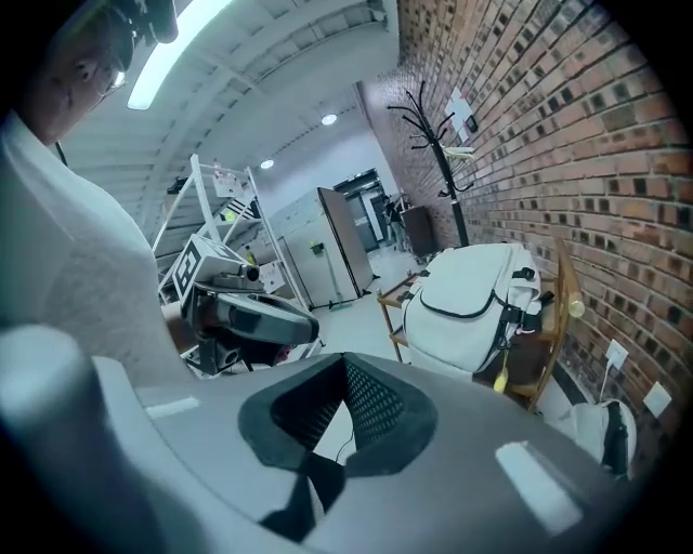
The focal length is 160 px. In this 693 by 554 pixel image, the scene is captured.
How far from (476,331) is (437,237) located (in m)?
2.724

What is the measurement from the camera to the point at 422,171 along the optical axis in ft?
6.868

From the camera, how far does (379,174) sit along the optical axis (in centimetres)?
485.0

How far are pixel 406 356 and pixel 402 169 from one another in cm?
393.9

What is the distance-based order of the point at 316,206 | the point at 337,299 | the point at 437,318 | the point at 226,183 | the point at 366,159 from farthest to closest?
the point at 366,159 > the point at 337,299 > the point at 316,206 > the point at 226,183 > the point at 437,318

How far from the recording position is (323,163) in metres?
5.068

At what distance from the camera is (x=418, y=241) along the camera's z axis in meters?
2.858

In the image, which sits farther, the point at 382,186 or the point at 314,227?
the point at 382,186

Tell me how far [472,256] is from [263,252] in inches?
120.11

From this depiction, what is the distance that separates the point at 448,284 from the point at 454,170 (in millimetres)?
1385

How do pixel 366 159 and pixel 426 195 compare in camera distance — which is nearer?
pixel 426 195

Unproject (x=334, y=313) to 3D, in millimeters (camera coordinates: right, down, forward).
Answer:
(-166, 581, 2389)

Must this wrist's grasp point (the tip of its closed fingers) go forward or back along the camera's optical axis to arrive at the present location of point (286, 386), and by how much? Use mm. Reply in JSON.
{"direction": "back", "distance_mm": 47}

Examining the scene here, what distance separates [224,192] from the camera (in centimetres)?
104.3

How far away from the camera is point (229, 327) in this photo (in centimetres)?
13.0

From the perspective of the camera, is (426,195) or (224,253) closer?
(224,253)

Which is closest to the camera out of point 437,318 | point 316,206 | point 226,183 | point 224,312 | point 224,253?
point 224,312

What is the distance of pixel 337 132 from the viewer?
4.628m

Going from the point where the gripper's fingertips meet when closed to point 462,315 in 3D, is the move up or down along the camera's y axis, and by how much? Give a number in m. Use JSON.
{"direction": "down", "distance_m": 0.049}

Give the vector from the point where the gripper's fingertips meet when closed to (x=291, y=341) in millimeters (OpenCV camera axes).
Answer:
(-39, 5, 25)

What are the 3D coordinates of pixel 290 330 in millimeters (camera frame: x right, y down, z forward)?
(-46, 48, 131)

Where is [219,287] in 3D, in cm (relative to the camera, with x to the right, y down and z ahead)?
(-13.0, 1.4, 14.5)

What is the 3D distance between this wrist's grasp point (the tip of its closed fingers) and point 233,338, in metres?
0.135

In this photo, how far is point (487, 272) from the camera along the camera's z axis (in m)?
0.359

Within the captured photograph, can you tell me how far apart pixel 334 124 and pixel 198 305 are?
270.13 inches

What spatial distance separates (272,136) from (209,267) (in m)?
6.027

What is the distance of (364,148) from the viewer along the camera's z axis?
4.676m
